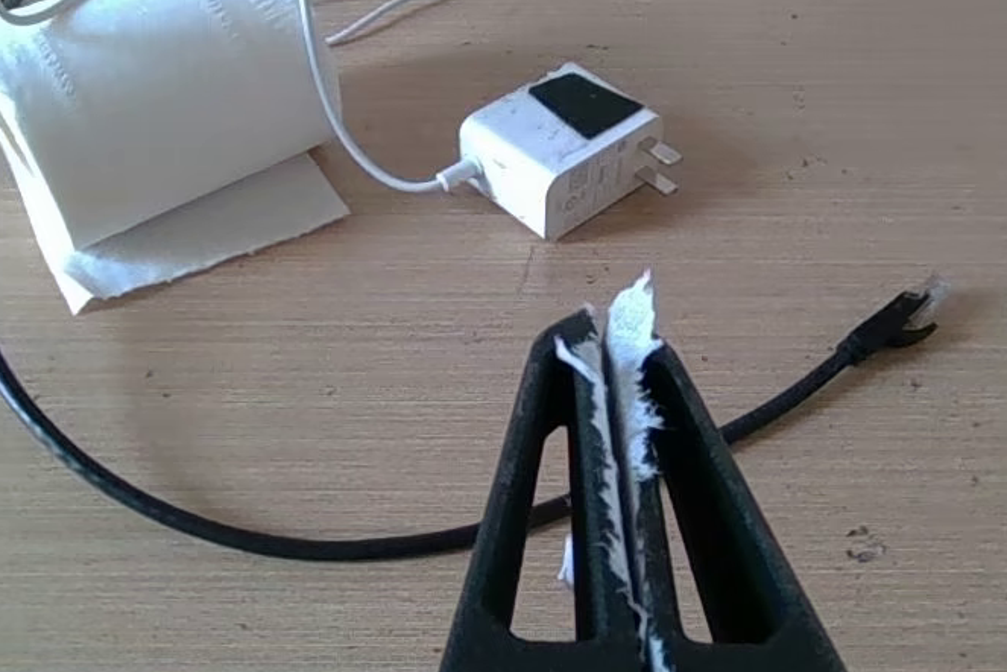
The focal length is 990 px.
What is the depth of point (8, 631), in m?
0.26
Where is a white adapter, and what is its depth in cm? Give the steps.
Location: (564, 146)
Endpoints: (488, 196), (651, 111)
Size in pixels = √((651 − 488)² + (196 − 111)²) = 184 px
Actual size ≈ 6.4 cm
Distance = focal length × actual size ÷ size in pixels = 990 × 6.4 ÷ 184 = 34.4 cm
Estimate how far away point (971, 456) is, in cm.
29.2
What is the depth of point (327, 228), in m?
0.35
